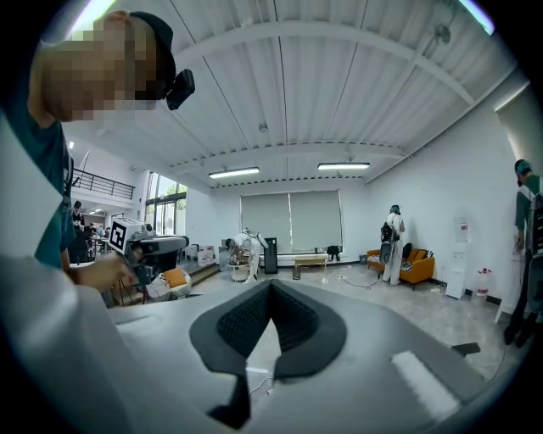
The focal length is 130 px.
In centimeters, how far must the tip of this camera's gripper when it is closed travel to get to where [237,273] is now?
355.3

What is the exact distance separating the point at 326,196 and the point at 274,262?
9.410ft

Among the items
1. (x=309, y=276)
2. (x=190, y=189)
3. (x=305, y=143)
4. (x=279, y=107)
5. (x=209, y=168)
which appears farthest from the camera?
(x=190, y=189)

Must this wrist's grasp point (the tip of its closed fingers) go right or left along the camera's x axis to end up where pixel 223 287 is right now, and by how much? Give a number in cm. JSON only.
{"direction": "left", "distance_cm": 109.2}

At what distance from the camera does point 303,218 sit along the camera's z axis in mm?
4376

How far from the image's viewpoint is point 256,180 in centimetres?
422.7

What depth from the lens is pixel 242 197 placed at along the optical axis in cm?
472.8

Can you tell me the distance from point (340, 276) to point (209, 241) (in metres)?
4.531

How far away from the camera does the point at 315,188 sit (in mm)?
4302

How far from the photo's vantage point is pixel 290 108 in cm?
150.0

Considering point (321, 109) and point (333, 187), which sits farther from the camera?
point (333, 187)

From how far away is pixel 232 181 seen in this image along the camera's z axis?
13.925 feet

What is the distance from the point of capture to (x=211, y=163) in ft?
8.595

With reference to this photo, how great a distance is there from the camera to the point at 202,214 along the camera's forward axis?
15.558 feet

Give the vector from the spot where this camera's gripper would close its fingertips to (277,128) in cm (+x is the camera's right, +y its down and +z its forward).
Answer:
(11.5, -154.8, 180.5)

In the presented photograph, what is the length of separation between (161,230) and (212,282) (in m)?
4.821

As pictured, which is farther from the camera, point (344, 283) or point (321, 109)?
point (344, 283)

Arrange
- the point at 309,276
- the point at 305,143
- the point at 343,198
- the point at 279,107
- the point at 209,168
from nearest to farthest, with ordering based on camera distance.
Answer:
the point at 279,107 < the point at 305,143 < the point at 209,168 < the point at 309,276 < the point at 343,198

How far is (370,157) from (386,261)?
8.257 feet

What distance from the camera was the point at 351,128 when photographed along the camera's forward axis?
1775 millimetres

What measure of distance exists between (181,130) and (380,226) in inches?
217.05

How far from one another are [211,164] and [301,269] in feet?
12.899

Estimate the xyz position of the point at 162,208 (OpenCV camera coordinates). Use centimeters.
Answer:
(-560.1, -46.2, 549.7)

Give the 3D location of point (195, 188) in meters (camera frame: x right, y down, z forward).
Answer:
(-2.494, -0.946, 3.868)

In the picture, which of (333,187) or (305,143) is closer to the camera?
(305,143)

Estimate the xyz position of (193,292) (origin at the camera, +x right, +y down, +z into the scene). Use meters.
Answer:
(-1.685, 1.652, 2.340)

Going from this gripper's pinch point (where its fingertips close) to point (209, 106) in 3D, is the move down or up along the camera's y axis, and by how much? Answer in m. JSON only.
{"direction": "up", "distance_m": 1.572}
